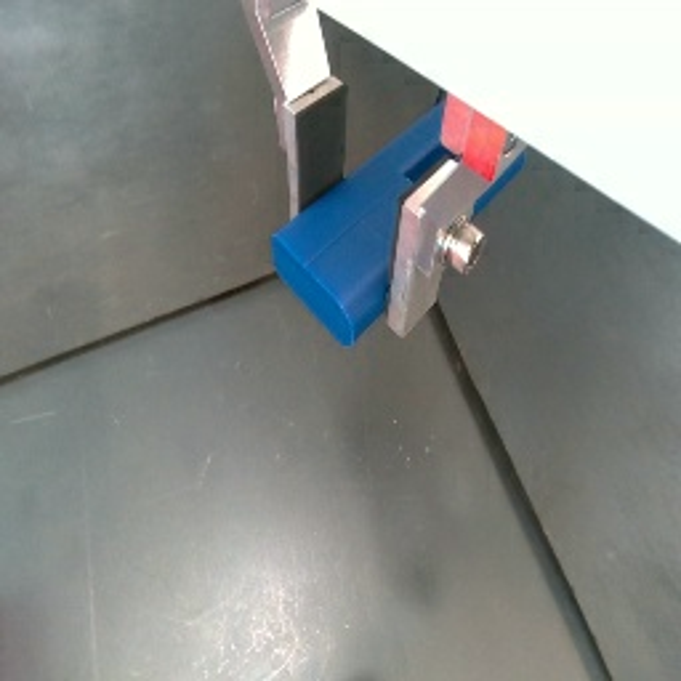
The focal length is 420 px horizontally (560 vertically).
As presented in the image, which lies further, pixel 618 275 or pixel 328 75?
pixel 618 275

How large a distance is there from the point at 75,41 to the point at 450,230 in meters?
0.264

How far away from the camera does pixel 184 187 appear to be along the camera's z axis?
0.283 m

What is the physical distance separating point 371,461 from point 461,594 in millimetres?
75

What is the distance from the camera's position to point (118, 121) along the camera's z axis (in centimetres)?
26.6

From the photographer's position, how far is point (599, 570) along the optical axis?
0.697ft

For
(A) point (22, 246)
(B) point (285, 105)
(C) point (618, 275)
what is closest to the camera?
(B) point (285, 105)

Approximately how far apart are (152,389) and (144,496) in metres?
0.055

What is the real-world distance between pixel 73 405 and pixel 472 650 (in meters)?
0.274

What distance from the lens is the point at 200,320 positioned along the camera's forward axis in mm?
305

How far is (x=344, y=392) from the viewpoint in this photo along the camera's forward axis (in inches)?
11.03

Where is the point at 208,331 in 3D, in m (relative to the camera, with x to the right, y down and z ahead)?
(-0.089, -0.007, 0.301)

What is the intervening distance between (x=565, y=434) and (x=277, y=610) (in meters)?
0.175

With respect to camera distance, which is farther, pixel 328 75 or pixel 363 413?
pixel 363 413

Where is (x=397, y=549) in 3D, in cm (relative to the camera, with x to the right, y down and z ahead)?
(3.8, 9.0, 24.1)

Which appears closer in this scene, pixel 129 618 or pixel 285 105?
pixel 285 105

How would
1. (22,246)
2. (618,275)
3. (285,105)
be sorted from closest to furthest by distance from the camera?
(285,105)
(618,275)
(22,246)

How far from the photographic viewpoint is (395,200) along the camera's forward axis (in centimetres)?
15.1

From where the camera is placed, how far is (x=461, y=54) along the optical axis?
76 millimetres

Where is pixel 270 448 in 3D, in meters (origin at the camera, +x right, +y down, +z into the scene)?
(-0.040, 0.050, 0.266)

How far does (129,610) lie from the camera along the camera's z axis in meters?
0.231

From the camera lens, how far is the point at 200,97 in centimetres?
27.4

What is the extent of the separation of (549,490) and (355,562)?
0.114 meters
